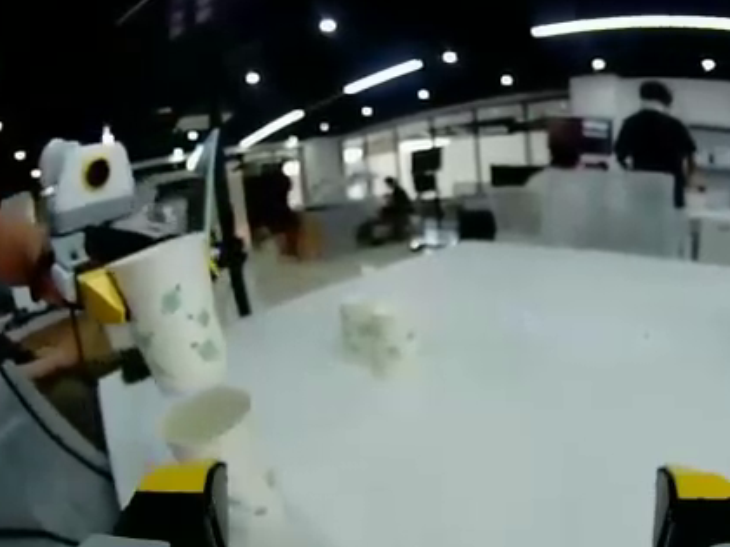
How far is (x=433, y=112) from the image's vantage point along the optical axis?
5643 millimetres

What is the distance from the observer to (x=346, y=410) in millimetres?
372

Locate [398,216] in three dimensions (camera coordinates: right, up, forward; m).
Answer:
(0.538, 0.940, 5.971)

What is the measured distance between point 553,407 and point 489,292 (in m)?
0.399

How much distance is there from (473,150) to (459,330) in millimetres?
5623

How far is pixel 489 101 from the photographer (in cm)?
525.7

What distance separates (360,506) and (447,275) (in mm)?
680

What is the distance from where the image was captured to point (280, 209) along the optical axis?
234.60 inches

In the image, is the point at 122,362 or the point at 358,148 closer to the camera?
the point at 122,362

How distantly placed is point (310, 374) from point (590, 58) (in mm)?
5287

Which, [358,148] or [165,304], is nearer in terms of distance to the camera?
[165,304]

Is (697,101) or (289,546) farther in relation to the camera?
(697,101)

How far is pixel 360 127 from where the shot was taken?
582.5cm

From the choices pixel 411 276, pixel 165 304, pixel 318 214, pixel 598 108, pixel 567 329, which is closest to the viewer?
pixel 165 304

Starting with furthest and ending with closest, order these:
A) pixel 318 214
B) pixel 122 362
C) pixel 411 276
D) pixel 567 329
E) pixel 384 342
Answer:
pixel 318 214 → pixel 411 276 → pixel 122 362 → pixel 567 329 → pixel 384 342

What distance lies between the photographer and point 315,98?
528.5 cm

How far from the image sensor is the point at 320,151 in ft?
19.298

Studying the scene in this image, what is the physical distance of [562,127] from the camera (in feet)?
8.322

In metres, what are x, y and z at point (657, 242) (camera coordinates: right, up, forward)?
(0.837, 0.114, 0.821)

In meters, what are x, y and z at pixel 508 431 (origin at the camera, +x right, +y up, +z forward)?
(0.126, -0.143, 0.291)

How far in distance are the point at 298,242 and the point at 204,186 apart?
510.2 centimetres

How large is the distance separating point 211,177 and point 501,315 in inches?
23.90

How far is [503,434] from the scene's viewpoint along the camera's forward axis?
289 millimetres
